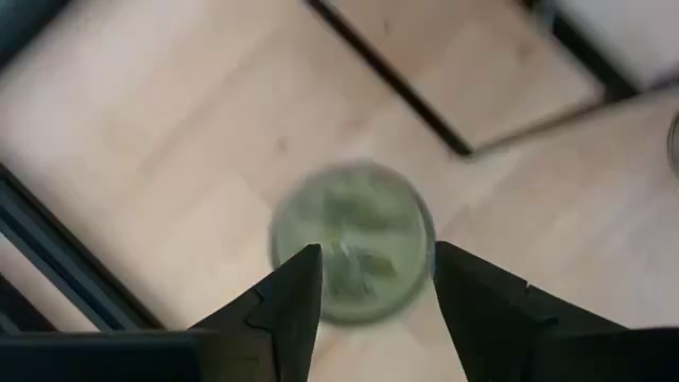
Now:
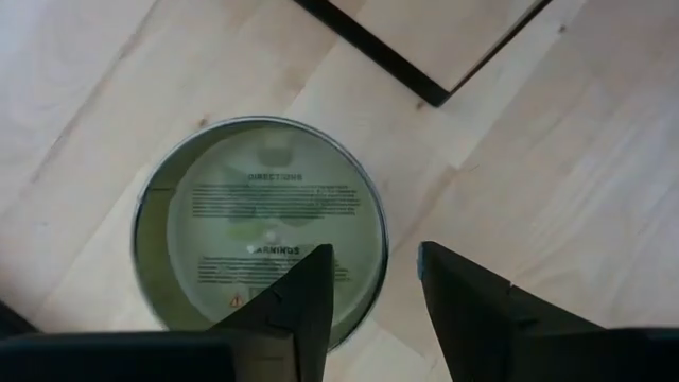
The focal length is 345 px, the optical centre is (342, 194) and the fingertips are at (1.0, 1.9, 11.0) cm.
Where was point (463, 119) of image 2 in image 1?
[480, 172]
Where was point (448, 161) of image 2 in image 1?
[464, 202]
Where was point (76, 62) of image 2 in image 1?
[183, 85]
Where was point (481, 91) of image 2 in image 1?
[496, 153]
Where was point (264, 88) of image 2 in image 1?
[332, 125]
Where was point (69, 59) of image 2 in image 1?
[177, 83]
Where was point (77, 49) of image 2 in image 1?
[186, 76]
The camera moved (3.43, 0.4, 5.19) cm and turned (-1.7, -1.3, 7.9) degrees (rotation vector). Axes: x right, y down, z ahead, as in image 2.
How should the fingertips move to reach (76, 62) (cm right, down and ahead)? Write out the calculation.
In image 1: (183, 85)
Lens distortion: small
With the camera's turn undone = (183, 85) rotated by (1.7, 1.3, -7.9) degrees = (177, 97)
Shift in x = 177 - 76 = 101 px
Pixels from centre = 177 - 342 = -165 px
Depth = (focal length * move right - pixels from centre * move ahead) / shift = (345 * 3.43 - (-165) * 5.19) / 101 = (1183.35 - (-856.35)) / 101 = 2039.7 / 101 = 20.2 cm
Right of the camera ≈ -15.8 cm
Down from the camera ≈ -7.9 cm
From the fingertips = (right, down, depth) - fingertips = (-15.8, -7.9, 20.2) - (1.0, 1.9, 11.0) = (-16.8, -9.8, 9.2) cm
Between the fingers? no
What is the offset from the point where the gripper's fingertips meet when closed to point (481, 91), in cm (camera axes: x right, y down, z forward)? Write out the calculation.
In image 1: (496, 153)
Lens distortion: small
With the camera's turn undone = (496, 153) rotated by (1.7, 1.3, -7.9) degrees = (498, 120)
Shift in y = 120 - 91 = 29 px
Pixels from centre = 120 - 194 = -74 px
Depth = (focal length * move down - pixels from centre * move ahead) / shift = (345 * 0.4 - (-74) * 5.19) / 29 = (138 - (-384.06)) / 29 = 522.06 / 29 = 18.0 cm
Right of the camera = (x - centre x) * depth / focal length = (481 - 342) * 18.0 / 345 = 7.3 cm
Down from the camera = (y - centre y) * depth / focal length = (91 - 194) * 18.0 / 345 = -5.4 cm
From the fingertips = (right, down, depth) - fingertips = (7.3, -5.4, 18.0) - (1.0, 1.9, 11.0) = (6.3, -7.3, 7.0) cm
Between the fingers? no
